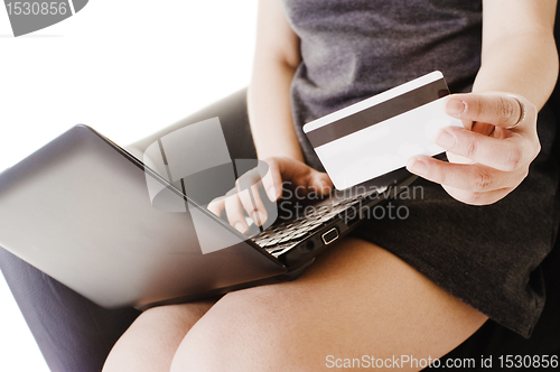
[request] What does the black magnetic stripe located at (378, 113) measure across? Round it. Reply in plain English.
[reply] The real width of the black magnetic stripe located at (378, 113) is roughly 1 cm.
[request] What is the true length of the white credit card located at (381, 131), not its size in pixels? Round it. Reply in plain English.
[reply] The longest visible dimension of the white credit card located at (381, 131) is 9 cm.
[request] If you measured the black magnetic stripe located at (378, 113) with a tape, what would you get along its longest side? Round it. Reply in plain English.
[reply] Lengthwise, the black magnetic stripe located at (378, 113) comes in at around 9 cm.
